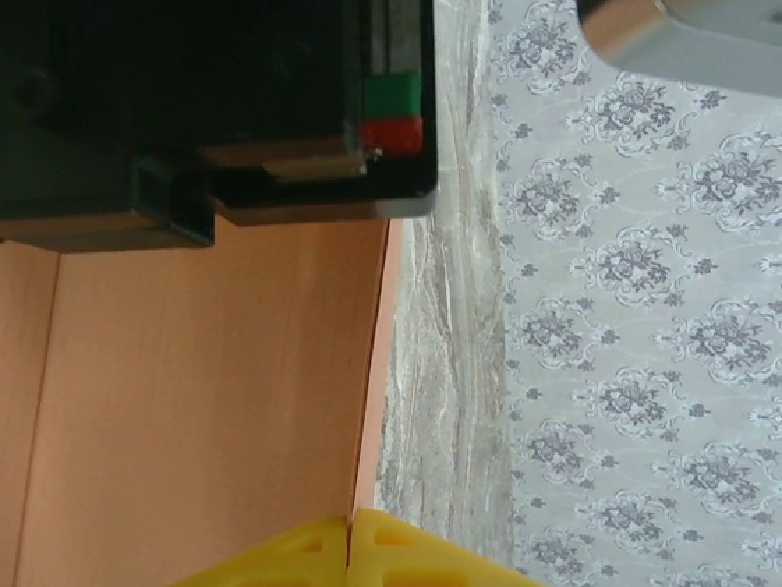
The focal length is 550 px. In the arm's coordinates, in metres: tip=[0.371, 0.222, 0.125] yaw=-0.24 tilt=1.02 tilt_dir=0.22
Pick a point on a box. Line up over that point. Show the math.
Box: at (116, 418)
Where the gripper would land: (112, 475)
Error right in the picture ≈ 0.003 m
Error up in the picture ≈ 0.013 m
Picture right, in the arm's axes = (cos(yaw), sin(yaw)) = (cos(-0.24), sin(-0.24)) = (0.971, -0.238)
Picture up, in the arm's axes = (-sin(yaw), cos(yaw)) = (0.238, 0.971)
Move = error right * picture right + error up * picture up = 0.003 * (0.971, -0.238) + 0.013 * (0.238, 0.971) = (0.006, 0.012) m
Target = tip + move = (0.371, 0.222) + (0.006, 0.012) = (0.377, 0.234) m
Distance to move = sqrt(0.006^2 + 0.012^2) = 0.013 m
Lined up before the move (within 0.02 m)? 0.013 < 0.02, so yes
